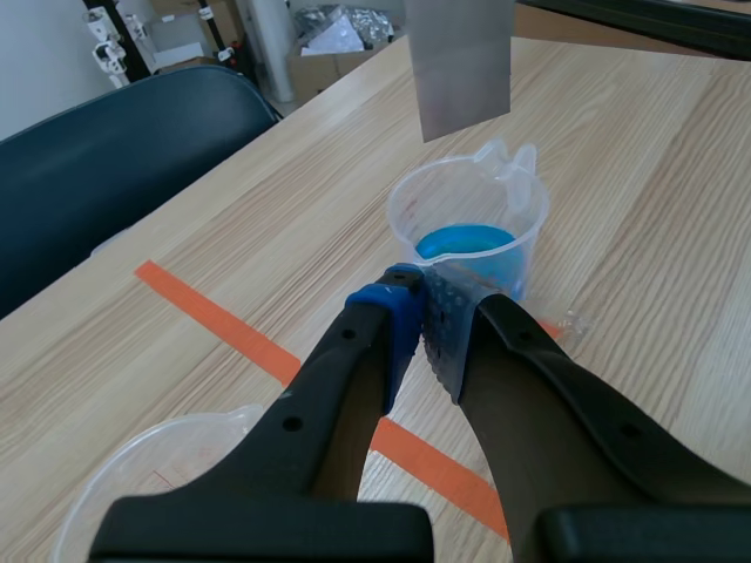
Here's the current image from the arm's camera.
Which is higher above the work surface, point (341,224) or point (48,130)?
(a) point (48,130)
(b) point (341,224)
a

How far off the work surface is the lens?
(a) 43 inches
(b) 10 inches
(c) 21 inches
b

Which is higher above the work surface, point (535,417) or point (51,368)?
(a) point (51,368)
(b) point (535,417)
b

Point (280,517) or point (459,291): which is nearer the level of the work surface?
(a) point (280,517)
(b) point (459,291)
b

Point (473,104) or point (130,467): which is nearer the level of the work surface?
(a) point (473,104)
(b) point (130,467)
b

